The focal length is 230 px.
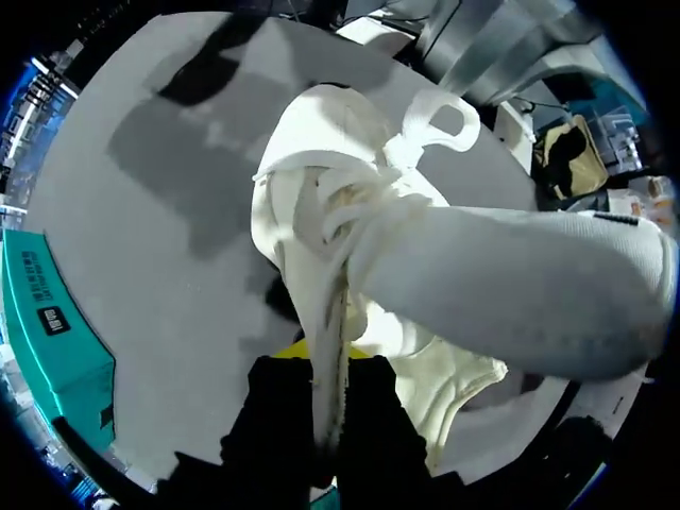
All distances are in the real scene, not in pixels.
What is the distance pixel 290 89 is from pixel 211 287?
0.253 meters

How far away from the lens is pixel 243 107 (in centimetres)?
21.7

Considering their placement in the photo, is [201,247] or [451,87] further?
[451,87]

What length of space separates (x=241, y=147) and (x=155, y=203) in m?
0.126

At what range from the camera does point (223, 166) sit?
8.43 inches

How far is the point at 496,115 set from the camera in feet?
1.703

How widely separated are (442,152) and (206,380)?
0.405 m

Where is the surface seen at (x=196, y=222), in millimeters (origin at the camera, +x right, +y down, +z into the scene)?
(-147, -34, 209)

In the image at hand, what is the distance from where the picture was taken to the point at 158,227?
0.667 feet

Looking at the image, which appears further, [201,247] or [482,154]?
[482,154]

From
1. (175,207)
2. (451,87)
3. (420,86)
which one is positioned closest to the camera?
(175,207)

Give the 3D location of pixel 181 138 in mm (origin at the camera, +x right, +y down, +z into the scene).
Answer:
(-190, -145, 207)

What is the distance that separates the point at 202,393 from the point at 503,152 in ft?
1.818

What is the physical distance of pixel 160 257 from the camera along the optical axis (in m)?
0.203

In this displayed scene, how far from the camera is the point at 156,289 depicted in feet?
0.660

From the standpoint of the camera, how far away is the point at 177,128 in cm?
20.6

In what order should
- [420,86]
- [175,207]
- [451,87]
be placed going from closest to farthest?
[175,207] < [420,86] < [451,87]

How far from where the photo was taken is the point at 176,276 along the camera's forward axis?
205 millimetres

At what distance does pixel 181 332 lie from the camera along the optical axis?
0.203 meters

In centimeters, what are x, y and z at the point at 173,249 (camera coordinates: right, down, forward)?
(-17.7, -0.6, 20.5)

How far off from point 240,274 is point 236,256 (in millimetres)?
19

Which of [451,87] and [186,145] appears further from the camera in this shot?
[451,87]

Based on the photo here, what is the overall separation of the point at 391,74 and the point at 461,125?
0.415ft
